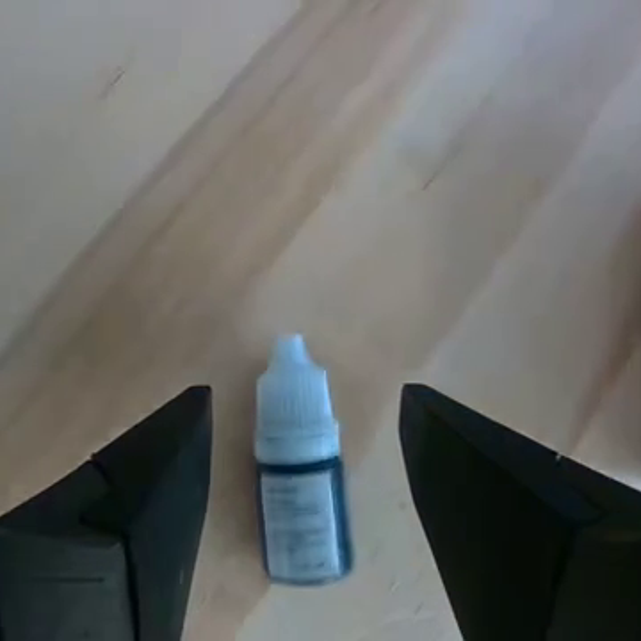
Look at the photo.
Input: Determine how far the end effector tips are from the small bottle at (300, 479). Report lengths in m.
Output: 0.013 meters
